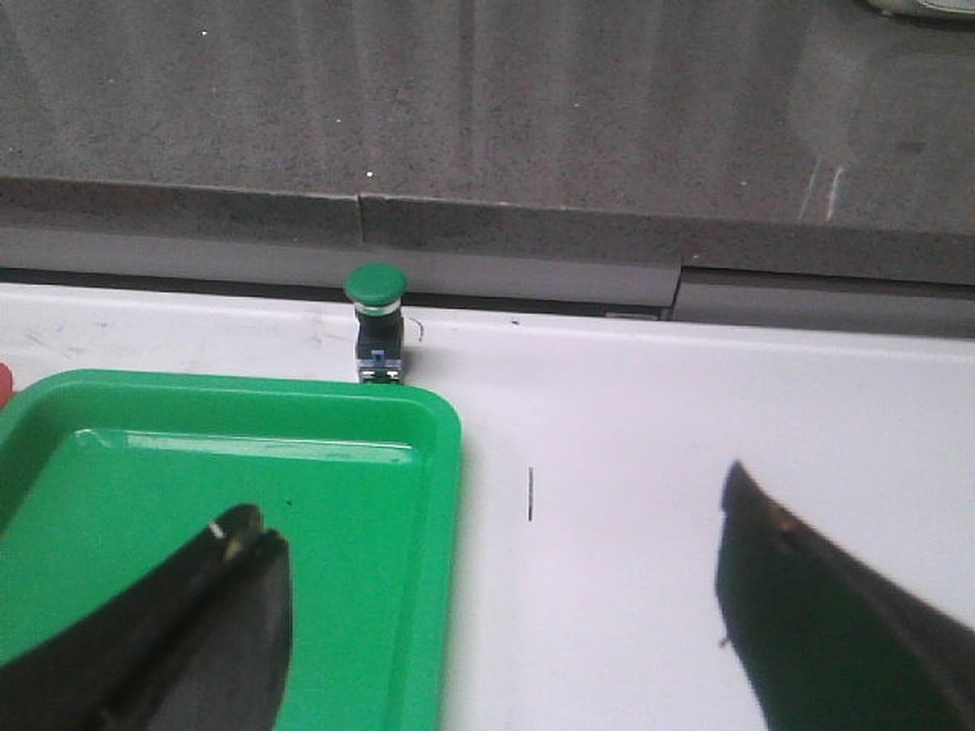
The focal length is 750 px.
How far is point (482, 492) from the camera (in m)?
0.435
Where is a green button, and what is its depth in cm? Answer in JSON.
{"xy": [374, 285], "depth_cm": 45.5}
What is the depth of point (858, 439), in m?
0.476
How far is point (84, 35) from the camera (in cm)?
68.4
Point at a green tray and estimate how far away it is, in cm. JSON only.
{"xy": [119, 463], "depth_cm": 43.9}
